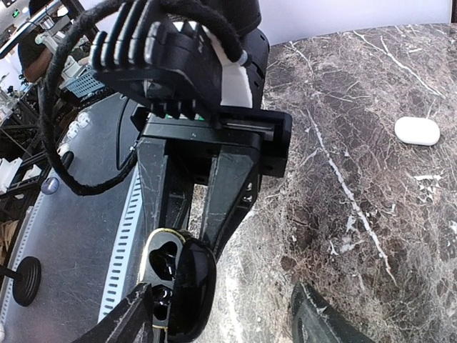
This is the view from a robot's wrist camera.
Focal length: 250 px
What would it take, sideways and vertically, for the arm to point at the white pebble-like case at x=421, y=131 in inches?
10.1 inches right, 1.2 inches up
What's the approach distance from the fingertips to the white pebble-like case at x=421, y=131 in inches?
7.0 inches
